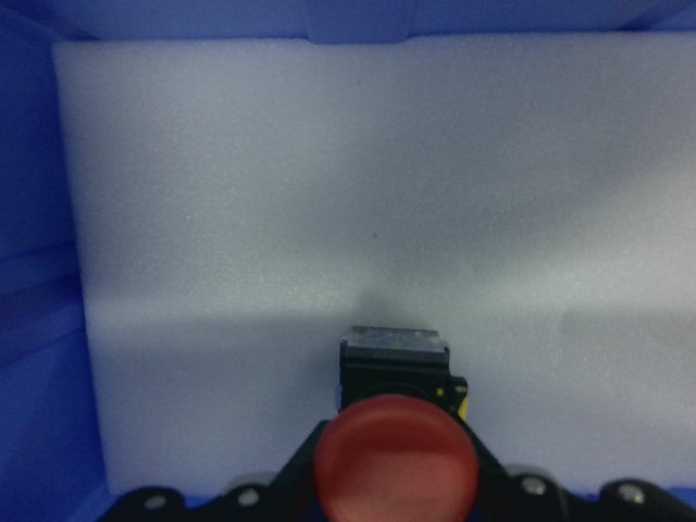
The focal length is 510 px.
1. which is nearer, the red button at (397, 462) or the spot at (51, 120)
red button at (397, 462)
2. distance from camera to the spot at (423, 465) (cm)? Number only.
12.2
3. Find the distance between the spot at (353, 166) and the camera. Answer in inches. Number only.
7.5
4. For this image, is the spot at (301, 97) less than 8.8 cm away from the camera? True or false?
False
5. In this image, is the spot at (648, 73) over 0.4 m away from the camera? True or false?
False
